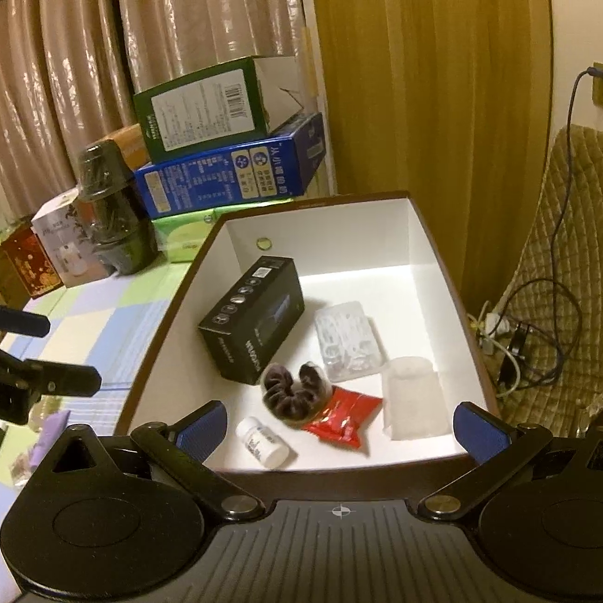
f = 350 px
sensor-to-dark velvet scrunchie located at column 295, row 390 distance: 12.3 in
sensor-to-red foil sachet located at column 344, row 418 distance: 11.4 in
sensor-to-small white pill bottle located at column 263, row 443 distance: 11.0 in
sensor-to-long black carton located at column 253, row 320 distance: 13.2 in
